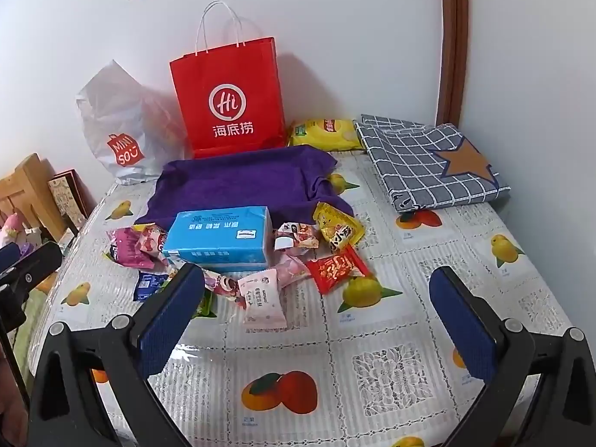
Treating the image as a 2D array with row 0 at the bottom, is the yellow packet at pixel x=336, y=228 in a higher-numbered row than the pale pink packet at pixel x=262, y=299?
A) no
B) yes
B
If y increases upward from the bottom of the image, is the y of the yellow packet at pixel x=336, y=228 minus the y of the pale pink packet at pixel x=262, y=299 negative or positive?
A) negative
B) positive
B
